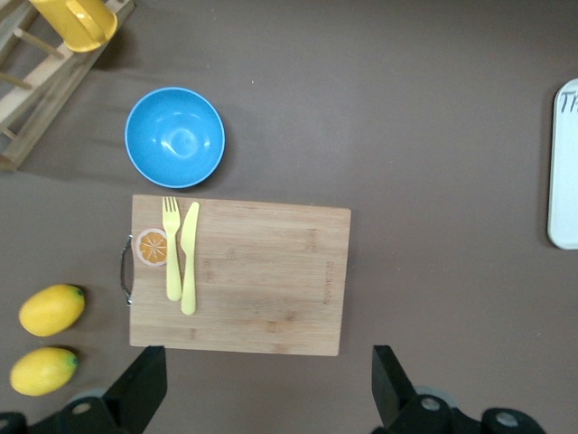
Operator: Do you know how wide the cutting board is? Reply in plain English.
Robot: Maybe 0.328 metres.
